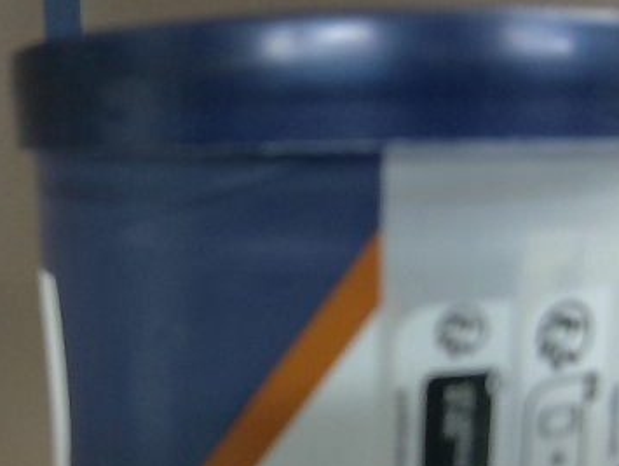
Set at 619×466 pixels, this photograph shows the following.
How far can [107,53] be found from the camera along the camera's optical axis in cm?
9.7

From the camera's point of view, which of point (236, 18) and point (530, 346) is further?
point (236, 18)

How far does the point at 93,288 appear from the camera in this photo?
100 millimetres

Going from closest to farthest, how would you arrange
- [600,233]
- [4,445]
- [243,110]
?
[243,110]
[600,233]
[4,445]

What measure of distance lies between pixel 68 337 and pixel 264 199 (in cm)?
3.5

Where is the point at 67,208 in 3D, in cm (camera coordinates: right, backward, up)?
(-3.1, -10.3, 0.3)

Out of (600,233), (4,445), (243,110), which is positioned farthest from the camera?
(4,445)

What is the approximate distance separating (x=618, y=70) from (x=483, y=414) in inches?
2.26

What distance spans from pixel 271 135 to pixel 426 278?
0.079ft

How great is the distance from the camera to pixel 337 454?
9.1cm

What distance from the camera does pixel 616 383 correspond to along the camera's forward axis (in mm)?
118

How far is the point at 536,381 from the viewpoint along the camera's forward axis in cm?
10.4

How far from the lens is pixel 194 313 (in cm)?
9.3

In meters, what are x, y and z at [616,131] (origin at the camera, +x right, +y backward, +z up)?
(0.043, -0.117, 0.014)

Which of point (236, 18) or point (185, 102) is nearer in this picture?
point (185, 102)

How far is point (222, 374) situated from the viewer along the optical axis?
0.302ft

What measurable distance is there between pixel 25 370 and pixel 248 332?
143 millimetres

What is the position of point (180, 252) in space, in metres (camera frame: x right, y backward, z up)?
(-0.015, -0.093, -0.002)

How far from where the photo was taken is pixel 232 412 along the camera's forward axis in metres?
0.092

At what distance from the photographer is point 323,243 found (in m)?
0.091

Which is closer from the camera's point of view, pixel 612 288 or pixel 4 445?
pixel 612 288

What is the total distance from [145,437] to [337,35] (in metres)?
0.052
